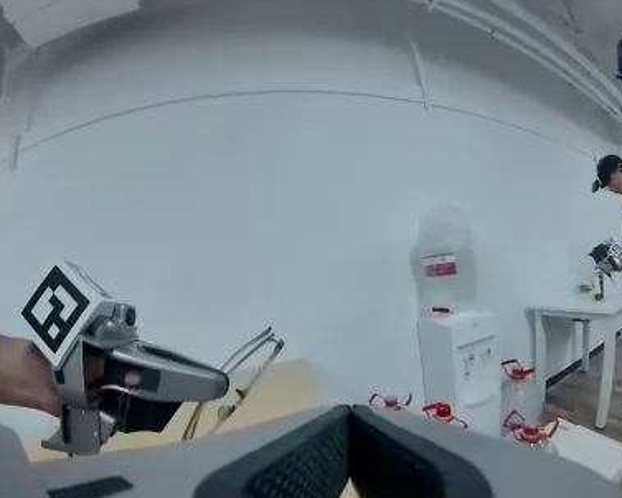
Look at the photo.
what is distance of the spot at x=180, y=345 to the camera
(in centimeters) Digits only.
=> 106.4
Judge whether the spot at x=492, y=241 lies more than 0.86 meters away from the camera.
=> Yes.
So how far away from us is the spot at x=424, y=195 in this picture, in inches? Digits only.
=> 52.2
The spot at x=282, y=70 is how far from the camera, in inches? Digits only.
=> 53.5
